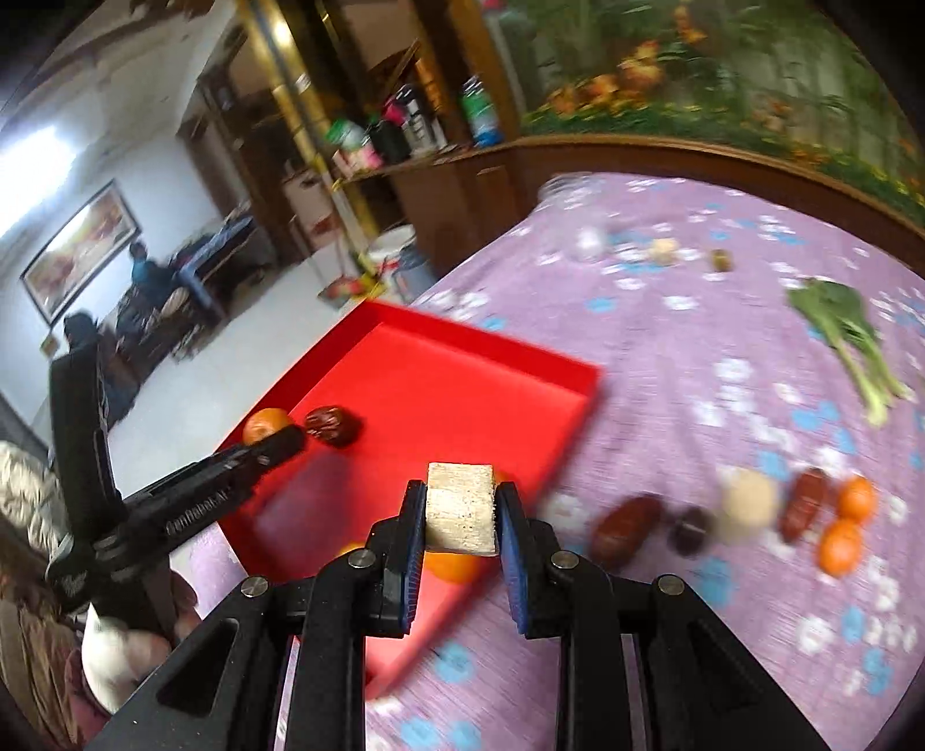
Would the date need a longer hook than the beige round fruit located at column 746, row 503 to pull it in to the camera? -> yes
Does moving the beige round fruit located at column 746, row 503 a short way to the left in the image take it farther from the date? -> no
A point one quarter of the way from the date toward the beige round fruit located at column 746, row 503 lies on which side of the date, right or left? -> right
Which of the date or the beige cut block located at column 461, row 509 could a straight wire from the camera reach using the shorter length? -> the beige cut block
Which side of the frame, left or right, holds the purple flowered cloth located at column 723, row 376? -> right
